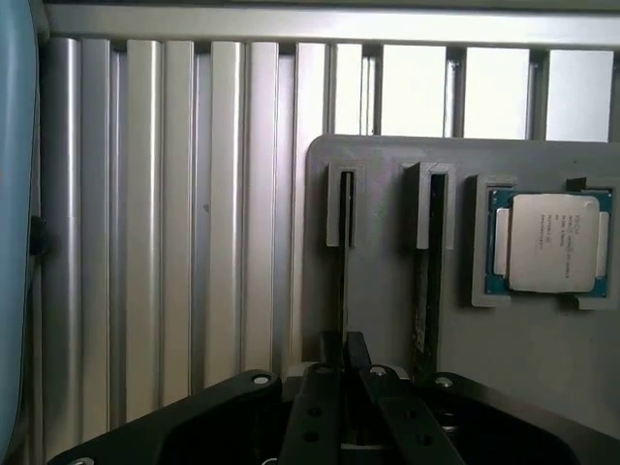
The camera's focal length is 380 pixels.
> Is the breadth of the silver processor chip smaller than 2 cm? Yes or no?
No
